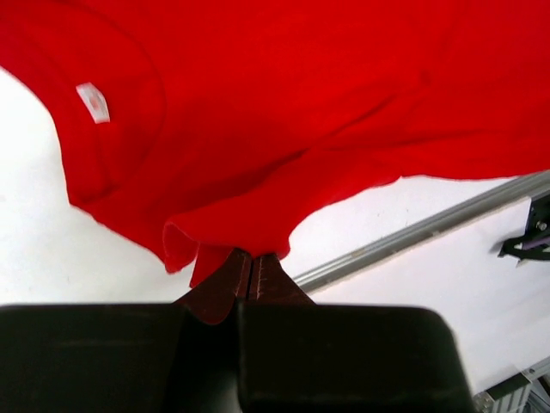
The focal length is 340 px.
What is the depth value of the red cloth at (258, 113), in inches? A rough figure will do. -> 11
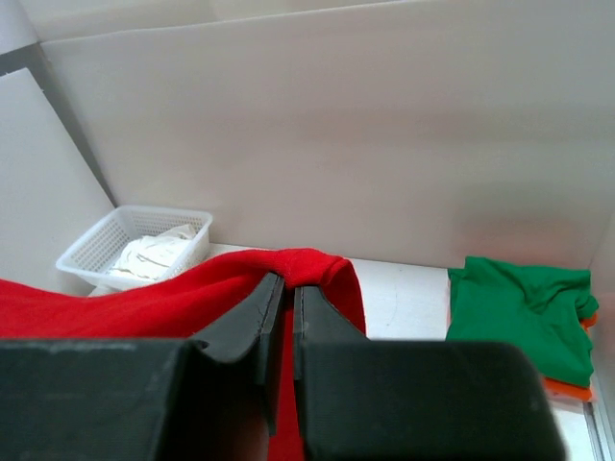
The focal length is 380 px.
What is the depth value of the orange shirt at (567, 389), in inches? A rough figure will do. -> 23
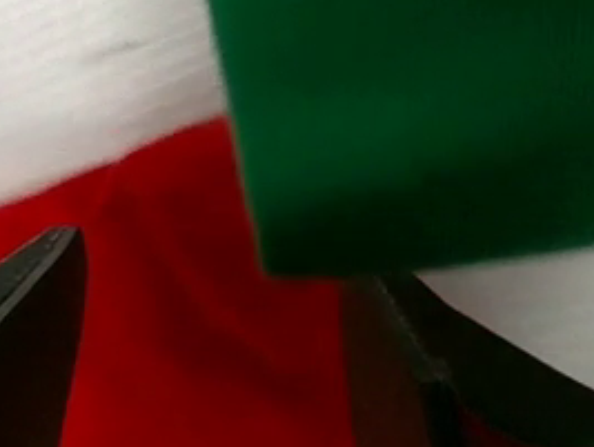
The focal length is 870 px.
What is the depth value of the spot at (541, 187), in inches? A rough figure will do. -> 3
